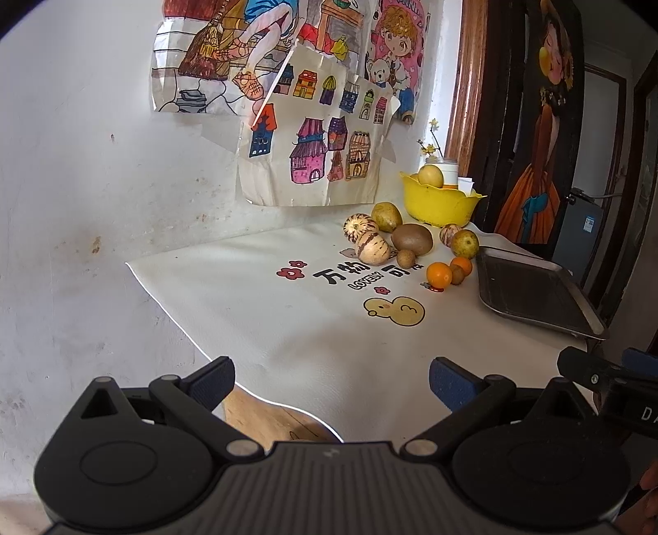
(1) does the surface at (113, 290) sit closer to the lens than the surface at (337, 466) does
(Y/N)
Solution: N
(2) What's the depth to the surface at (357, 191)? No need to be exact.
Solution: around 0.60 metres
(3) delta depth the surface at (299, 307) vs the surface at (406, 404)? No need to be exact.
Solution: around 0.09 metres
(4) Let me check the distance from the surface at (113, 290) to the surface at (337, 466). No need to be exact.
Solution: around 0.36 metres
